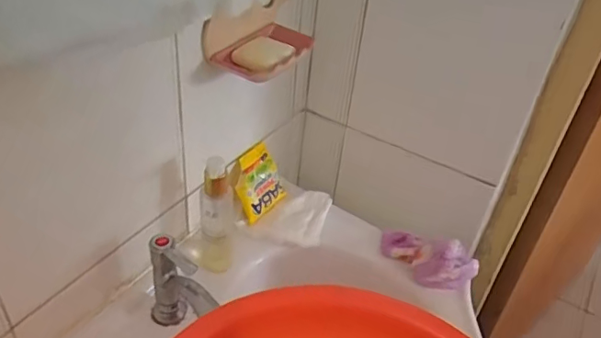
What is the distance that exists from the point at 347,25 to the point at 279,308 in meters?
0.469

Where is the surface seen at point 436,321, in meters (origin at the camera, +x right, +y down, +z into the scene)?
(0.135, 0.152, 0.529)

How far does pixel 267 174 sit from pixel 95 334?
0.320m

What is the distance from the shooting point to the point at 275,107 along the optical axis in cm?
85.0

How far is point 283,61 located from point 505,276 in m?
0.589

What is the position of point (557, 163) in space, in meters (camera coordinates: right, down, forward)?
(0.404, -0.008, 0.837)

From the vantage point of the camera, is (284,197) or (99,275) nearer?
(99,275)

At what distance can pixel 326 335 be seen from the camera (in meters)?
0.560

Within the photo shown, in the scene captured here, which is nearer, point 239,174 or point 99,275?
point 99,275

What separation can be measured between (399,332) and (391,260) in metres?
0.207

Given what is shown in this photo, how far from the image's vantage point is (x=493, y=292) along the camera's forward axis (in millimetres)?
935

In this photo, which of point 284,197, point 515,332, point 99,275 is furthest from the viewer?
point 515,332

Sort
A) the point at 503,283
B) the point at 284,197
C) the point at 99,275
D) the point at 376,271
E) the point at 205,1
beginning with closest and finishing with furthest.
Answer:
the point at 205,1 < the point at 99,275 < the point at 376,271 < the point at 284,197 < the point at 503,283

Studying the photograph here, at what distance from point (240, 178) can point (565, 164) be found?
0.512 meters

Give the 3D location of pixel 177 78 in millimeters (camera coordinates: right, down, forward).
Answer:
(-136, -101, 592)

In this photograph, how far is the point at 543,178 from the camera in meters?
0.853

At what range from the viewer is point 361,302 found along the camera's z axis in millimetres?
549

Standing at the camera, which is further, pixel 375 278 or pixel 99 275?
pixel 375 278

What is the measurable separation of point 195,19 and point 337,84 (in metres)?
0.331

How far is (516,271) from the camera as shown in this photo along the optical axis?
3.094 ft

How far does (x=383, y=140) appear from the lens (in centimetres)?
85.5

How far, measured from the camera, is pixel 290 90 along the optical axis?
33.16 inches

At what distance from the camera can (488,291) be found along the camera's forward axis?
917mm
